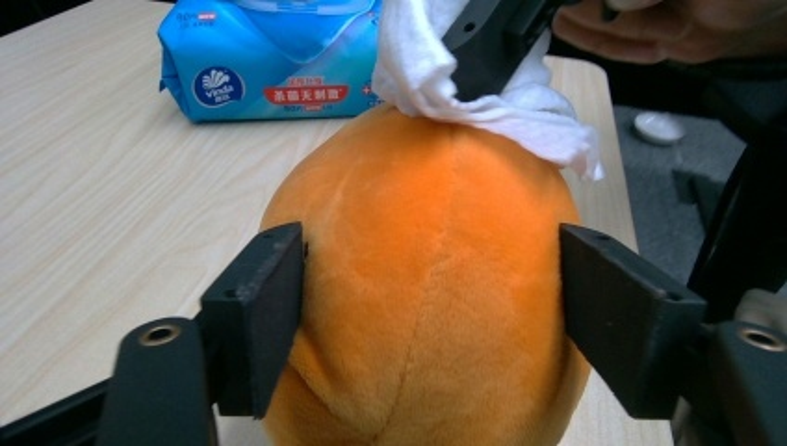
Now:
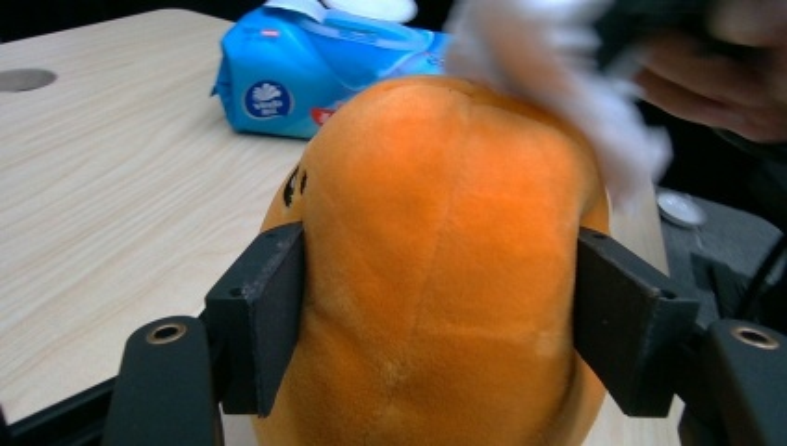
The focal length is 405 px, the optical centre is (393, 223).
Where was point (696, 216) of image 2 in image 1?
[675, 131]
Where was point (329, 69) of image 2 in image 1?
[273, 45]
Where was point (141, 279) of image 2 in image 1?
[125, 284]
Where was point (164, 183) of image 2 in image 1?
[130, 186]
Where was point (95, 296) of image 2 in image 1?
[83, 307]
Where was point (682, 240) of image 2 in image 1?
[662, 158]
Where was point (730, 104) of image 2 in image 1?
[657, 32]
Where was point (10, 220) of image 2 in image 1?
out of view
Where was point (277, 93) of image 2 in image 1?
[226, 78]
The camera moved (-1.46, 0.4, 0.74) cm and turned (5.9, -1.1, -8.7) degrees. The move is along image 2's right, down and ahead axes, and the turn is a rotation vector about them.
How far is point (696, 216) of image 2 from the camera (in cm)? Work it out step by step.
Match in image 1: (675, 131)
Lens distortion: small
With the camera's turn undone = (675, 131) rotated by (-5.9, 1.1, 8.7) degrees = (691, 217)
Shift in x = 691 − 696 = -5 px, too small to triangulate
Depth by eye ≈ 136.1 cm
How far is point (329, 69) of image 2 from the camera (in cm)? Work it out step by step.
Match in image 1: (273, 45)
Lens distortion: small
With the camera's turn undone = (273, 45) rotated by (-5.9, 1.1, 8.7) degrees = (310, 79)
Shift in x = 310 − 329 = -19 px
Pixels from centre = 310 − 393 = -83 px
Depth = (focal length × move right − pixels from centre × move ahead) ÷ shift = (405 × (-1.46) − (-83) × 0.74) ÷ (-19) = (-591.3 − (-61.42)) ÷ (-19) = -529.88 ÷ (-19) = 27.9 cm
